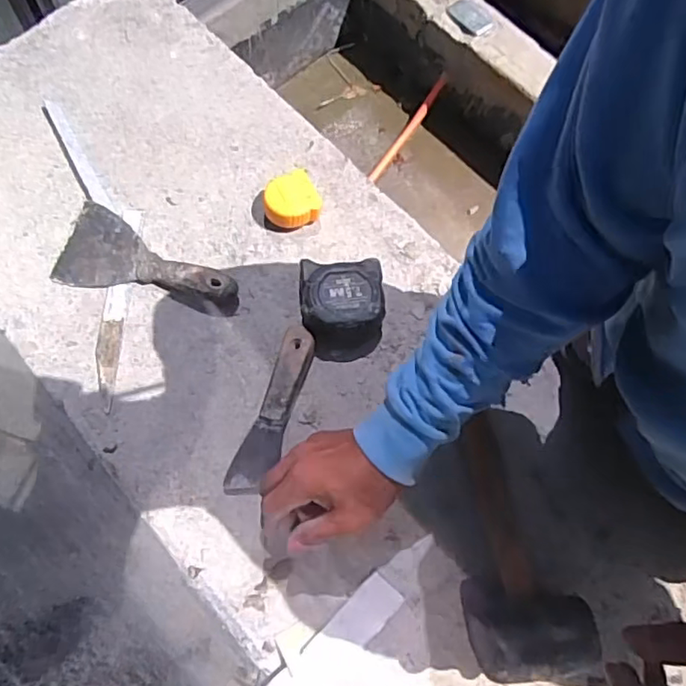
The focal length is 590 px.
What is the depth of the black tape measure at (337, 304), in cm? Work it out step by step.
Edges: (342, 262), (342, 363)
Real size across the view: about 10.4 cm
Apparent size = 363 - 262 = 101 px
Distance = focal length * real size / apparent size = 590 * 10.4 / 101 = 60.8 cm
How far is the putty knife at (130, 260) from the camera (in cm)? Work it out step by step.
Edges: (74, 222), (236, 297)
Real size across the view: about 19.1 cm
Apparent size = sqrt((236 - 74)^2 + (297 - 222)^2) = 179 px
Distance = focal length * real size / apparent size = 590 * 19.1 / 179 = 63.0 cm
